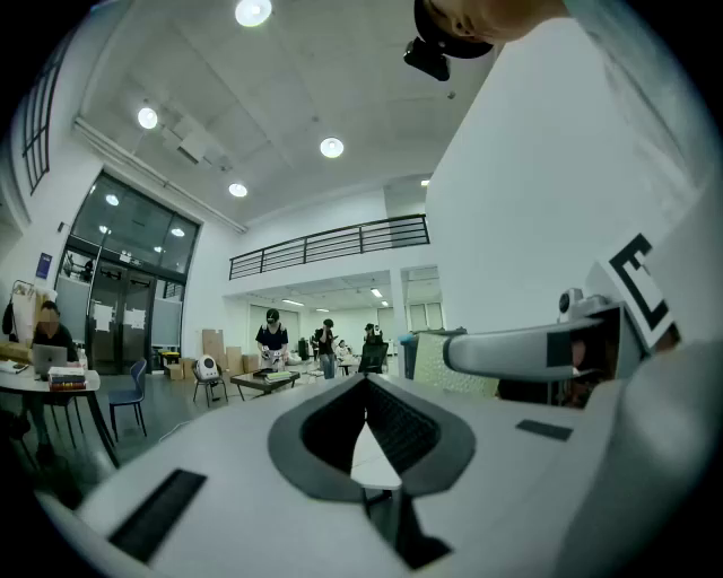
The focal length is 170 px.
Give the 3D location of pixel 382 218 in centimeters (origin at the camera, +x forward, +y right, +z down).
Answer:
(405.4, 51.9, -176.5)

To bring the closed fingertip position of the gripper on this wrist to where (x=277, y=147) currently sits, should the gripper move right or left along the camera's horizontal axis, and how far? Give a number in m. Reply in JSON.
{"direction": "left", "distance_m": 2.128}

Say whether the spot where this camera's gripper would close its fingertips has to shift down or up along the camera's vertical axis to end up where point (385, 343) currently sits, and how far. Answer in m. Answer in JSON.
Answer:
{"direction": "down", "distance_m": 0.820}

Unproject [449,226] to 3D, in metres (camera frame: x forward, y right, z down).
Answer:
(2.227, 1.266, -0.908)

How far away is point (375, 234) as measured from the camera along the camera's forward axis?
392.1cm

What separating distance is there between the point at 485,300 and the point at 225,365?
257.51 inches

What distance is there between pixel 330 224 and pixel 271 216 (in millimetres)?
2448

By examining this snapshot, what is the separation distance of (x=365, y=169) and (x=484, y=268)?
4245mm

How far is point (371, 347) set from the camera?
2.73 m

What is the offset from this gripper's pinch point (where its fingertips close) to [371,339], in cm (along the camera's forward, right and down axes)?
(272.6, 15.4, 81.1)

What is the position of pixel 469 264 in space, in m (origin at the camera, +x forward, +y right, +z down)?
(1.732, 1.220, -0.274)

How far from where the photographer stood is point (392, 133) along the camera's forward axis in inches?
129.00

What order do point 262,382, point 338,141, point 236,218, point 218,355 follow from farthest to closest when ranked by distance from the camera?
point 236,218 > point 218,355 > point 338,141 > point 262,382

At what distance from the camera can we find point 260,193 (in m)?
4.59

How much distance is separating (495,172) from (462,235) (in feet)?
3.05

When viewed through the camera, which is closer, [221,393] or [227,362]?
[221,393]

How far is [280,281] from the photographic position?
4208 mm

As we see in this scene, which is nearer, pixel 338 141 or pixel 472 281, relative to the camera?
pixel 472 281

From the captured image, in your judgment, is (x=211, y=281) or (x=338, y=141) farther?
(x=211, y=281)

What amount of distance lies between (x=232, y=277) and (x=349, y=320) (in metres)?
4.89

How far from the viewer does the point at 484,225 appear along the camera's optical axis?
1.28m

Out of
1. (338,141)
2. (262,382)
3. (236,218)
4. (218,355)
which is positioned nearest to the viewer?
(262,382)

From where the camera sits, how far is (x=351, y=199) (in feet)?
14.73

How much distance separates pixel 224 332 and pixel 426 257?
621.3 centimetres

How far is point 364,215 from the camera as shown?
422.4 cm

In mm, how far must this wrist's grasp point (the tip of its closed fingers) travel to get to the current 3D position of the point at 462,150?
2137

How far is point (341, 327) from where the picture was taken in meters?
7.39
